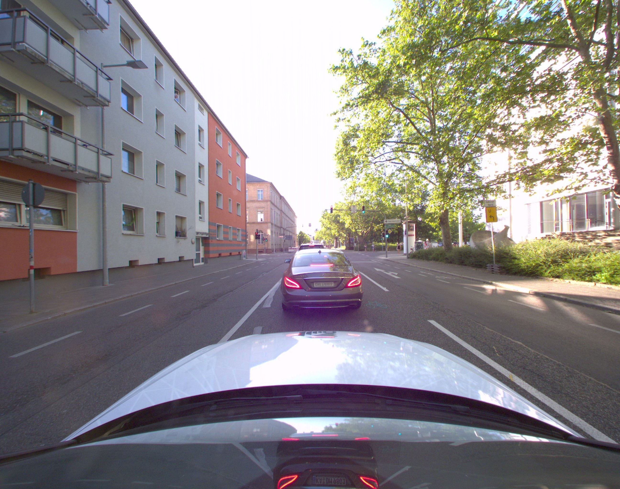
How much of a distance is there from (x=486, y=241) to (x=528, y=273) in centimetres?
445

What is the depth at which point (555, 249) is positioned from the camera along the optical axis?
936cm

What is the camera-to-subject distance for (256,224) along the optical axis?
4466 cm

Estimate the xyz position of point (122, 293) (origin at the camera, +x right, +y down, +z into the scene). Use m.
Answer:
(-6.60, 1.70, 7.97)

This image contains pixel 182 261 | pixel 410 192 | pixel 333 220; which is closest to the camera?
pixel 182 261

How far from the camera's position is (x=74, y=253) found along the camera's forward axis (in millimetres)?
8127

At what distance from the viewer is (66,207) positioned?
8172 mm

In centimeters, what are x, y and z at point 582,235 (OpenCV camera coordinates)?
(1719, -46, 1487)

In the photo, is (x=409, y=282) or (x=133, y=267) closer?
(x=409, y=282)

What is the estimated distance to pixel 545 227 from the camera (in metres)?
22.6

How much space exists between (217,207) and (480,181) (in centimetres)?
2197

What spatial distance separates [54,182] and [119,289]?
157 inches

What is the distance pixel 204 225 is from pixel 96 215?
869 centimetres

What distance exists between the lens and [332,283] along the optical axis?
4678 mm

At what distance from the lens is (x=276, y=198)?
51957mm

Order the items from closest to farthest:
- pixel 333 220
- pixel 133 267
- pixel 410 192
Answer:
pixel 133 267, pixel 410 192, pixel 333 220

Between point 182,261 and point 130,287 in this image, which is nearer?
point 130,287

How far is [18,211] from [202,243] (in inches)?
448

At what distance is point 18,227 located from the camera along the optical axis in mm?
6564

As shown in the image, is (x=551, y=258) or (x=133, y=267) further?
(x=133, y=267)

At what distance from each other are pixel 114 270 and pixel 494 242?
17516 mm

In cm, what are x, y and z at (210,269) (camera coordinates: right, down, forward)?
(-686, 174, 1528)

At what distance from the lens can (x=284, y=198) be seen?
58684 millimetres
